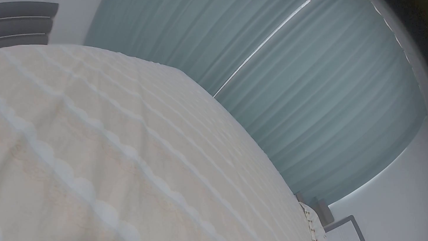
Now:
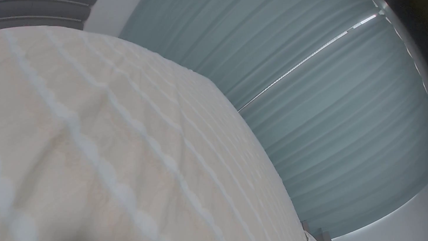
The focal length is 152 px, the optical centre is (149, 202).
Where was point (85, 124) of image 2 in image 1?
[41, 131]
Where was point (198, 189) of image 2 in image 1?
[165, 173]
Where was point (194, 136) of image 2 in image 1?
[158, 123]
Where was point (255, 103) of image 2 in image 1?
[229, 85]
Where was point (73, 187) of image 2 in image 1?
[31, 188]
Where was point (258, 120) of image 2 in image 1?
[236, 100]
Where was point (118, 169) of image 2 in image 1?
[74, 166]
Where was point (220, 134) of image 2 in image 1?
[191, 118]
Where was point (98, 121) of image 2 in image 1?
[54, 126]
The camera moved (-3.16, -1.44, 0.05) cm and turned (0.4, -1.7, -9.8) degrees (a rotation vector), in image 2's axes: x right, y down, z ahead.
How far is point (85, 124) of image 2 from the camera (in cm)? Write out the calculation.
Match in image 1: (41, 131)
Lens distortion: too large to triangulate
Depth by eye ~ 13.1 cm
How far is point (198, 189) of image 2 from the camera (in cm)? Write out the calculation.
Match in image 1: (165, 173)
Lens distortion: small
Corrected for the turn = (165, 173) rotated by (-0.4, 1.7, 9.8) degrees = (174, 178)
Parallax in x = 174 - 198 = -24 px
Pixels from centre = 174 - 149 = 25 px
Depth = (focal length * move right - pixels from centre * move ahead) / parallax = (152 * (-3.16) - 25 * 0.05) / (-24) = (-480.32 - 1.25) / (-24) = -481.57 / (-24) = 20.1 cm
